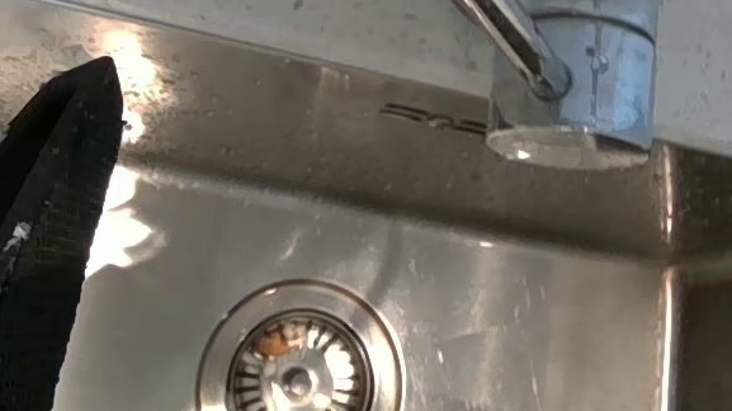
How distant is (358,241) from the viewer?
49.0 cm

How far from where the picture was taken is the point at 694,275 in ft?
1.616

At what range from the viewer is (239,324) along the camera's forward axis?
472 millimetres

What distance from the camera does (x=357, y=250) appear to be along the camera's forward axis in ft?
1.609

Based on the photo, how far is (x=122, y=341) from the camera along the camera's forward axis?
0.456 m

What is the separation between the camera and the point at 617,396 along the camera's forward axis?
52.5 cm

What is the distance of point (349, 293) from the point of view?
48.9cm
